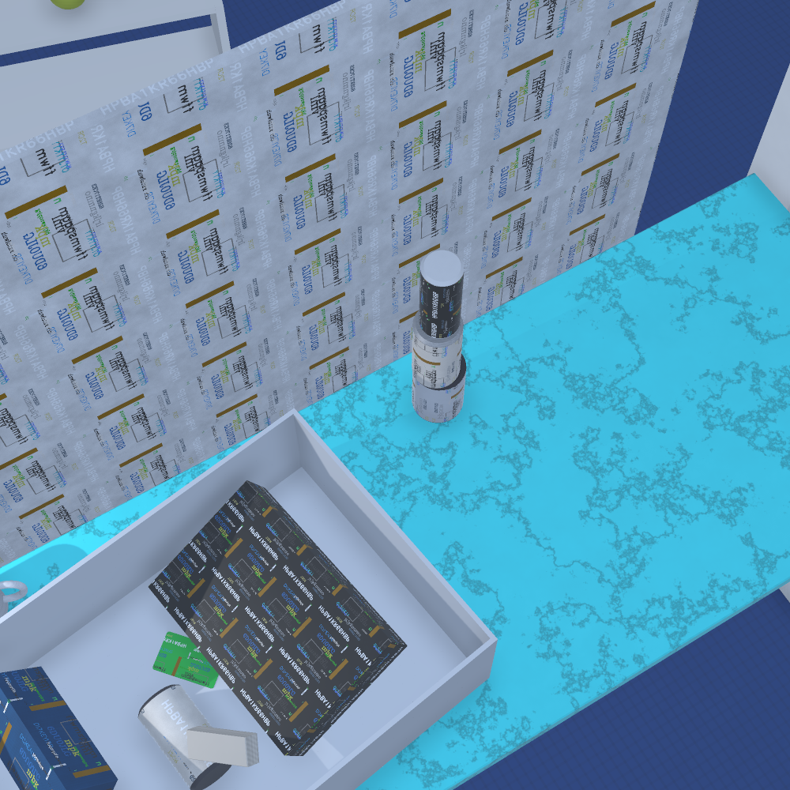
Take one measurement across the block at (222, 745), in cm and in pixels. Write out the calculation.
Physical span ≈ 4.1 cm
Edges: (220, 763), (224, 729)
Apparent span = sqrt((224 - 220)^2 + (763 - 729)^2) = 34 px
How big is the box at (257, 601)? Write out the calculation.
Physical span ≈ 30.1 cm
Edges: (196, 534), (350, 705)
Apparent span = sqrt((350 - 196)^2 + (705 - 534)^2) = 230 px
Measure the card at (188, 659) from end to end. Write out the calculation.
Physical span ≈ 7.3 cm
Edges: (160, 649), (211, 667)
Apparent span = sqrt((211 - 160)^2 + (667 - 649)^2) = 54 px
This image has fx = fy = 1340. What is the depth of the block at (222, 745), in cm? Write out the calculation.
Distance = focal length * physical span / apparent span = 1340 * 4.1 / 34 = 161.6 cm
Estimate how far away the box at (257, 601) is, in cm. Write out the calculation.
Distance = focal length * physical span / apparent span = 1340 * 30.1 / 230 = 175.4 cm
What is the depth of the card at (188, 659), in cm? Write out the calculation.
Distance = focal length * physical span / apparent span = 1340 * 7.3 / 54 = 181.1 cm
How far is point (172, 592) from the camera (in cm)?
173.3
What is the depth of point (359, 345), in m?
2.380
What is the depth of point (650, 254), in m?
2.043
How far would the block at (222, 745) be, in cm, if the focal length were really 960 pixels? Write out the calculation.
Distance = focal length * physical span / apparent span = 960 * 4.1 / 34 = 115.8 cm
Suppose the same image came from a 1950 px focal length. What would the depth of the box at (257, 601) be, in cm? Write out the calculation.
Distance = focal length * physical span / apparent span = 1950 * 30.1 / 230 = 255.2 cm
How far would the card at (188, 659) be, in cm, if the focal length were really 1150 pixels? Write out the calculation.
Distance = focal length * physical span / apparent span = 1150 * 7.3 / 54 = 155.5 cm
